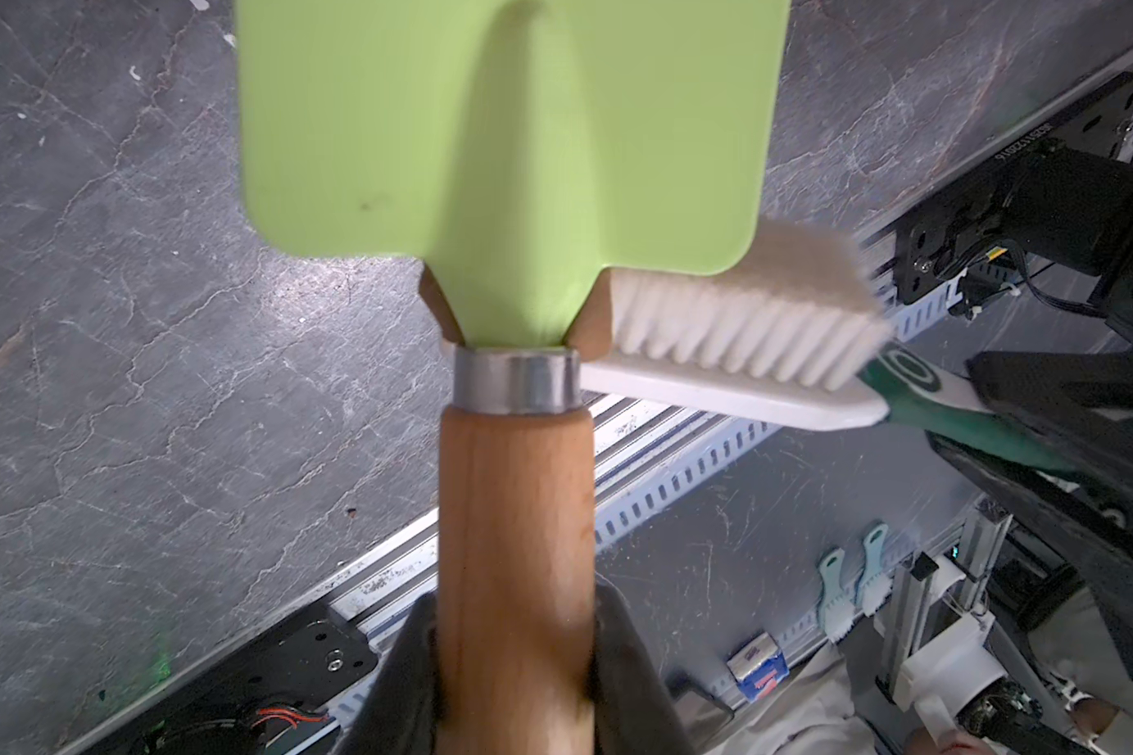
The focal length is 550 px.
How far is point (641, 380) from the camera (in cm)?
9.9
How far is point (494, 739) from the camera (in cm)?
6.3
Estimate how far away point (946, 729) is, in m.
0.77
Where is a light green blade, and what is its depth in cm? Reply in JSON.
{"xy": [514, 15], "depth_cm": 6.9}
